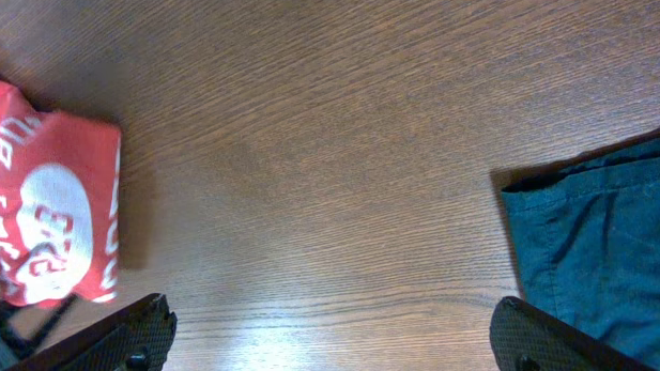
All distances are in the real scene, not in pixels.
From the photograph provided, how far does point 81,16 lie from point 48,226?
0.17 m

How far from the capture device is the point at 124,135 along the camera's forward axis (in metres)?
0.30

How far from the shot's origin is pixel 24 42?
30.4 centimetres

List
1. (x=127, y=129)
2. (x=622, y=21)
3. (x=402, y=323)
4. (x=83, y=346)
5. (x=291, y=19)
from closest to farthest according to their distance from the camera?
(x=83, y=346)
(x=622, y=21)
(x=291, y=19)
(x=402, y=323)
(x=127, y=129)

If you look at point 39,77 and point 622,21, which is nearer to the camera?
point 622,21

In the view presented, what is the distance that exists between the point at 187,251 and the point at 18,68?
0.23 metres

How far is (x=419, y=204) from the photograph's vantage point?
23.6 cm

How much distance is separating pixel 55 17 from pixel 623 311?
462 mm

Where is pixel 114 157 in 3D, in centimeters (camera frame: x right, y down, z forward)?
(-18.7, -2.4, 30.0)

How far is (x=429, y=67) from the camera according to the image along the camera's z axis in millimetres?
208

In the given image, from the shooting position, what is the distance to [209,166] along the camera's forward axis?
0.922 ft

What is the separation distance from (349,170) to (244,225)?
105mm

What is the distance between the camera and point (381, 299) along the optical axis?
0.881 ft

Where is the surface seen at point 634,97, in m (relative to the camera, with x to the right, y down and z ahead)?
(0.161, -0.046, 0.181)

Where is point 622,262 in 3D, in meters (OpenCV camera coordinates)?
(0.168, 0.044, 0.197)

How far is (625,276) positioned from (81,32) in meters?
0.42

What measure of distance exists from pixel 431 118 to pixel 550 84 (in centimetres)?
6.6

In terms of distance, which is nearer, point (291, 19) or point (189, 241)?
point (291, 19)

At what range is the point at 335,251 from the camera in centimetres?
26.8

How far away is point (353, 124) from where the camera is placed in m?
0.23

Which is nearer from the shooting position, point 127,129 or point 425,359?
point 425,359

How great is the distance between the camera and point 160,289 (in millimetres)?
347

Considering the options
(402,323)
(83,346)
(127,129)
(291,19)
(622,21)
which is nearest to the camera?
(83,346)
